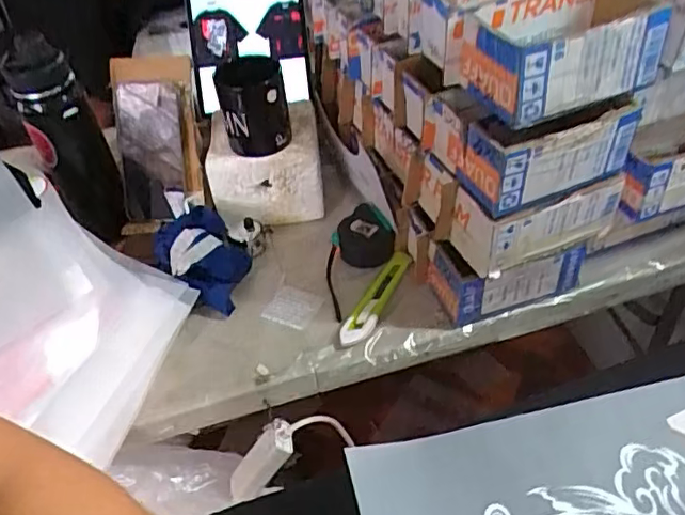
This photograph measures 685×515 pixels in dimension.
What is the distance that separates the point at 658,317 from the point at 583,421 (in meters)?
0.53

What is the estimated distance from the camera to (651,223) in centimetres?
75.6

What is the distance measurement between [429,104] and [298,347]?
29.6cm

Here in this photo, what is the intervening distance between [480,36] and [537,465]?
346mm

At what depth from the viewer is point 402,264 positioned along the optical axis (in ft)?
2.50

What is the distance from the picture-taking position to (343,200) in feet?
2.95

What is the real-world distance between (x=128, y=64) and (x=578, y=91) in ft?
1.83

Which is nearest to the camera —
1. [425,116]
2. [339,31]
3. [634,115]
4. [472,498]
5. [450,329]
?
[472,498]

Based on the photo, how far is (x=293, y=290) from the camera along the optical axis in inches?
30.20

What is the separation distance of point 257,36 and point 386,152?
0.27m

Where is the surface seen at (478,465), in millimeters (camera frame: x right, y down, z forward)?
(94, 144, 428)

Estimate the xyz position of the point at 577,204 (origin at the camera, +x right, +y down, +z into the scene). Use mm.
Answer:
(229, -51, 600)

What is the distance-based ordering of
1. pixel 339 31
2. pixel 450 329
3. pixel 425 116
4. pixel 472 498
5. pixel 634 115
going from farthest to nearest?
pixel 339 31
pixel 450 329
pixel 425 116
pixel 634 115
pixel 472 498

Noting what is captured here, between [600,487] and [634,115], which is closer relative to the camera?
[600,487]

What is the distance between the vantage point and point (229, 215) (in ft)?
2.80

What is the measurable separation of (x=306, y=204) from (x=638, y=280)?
0.42 metres

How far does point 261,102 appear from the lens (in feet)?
2.42

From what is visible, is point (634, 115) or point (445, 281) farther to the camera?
point (445, 281)

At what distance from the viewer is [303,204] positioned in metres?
0.83

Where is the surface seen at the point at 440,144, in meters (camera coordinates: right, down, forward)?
(0.099, -0.115, 0.627)

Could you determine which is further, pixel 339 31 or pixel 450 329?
pixel 339 31

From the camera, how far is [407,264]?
2.501ft

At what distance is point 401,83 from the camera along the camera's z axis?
674mm
